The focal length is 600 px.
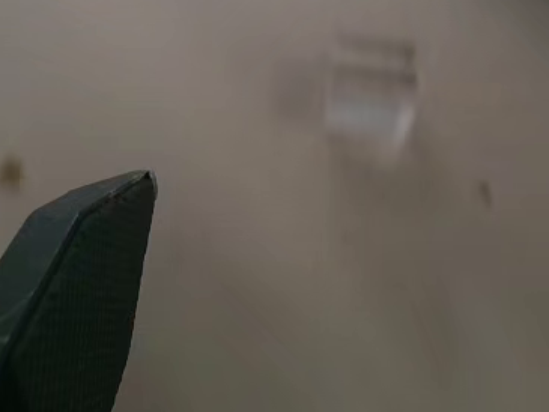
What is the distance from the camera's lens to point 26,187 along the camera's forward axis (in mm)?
165

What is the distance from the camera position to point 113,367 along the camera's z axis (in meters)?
0.08

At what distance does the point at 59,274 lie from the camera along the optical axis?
6.7cm

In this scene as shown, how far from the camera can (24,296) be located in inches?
2.53

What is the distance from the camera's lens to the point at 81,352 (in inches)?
2.83

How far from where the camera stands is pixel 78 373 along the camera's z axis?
0.07 meters

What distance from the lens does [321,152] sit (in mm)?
180

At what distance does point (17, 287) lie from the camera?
65mm

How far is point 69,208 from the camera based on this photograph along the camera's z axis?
0.08 m
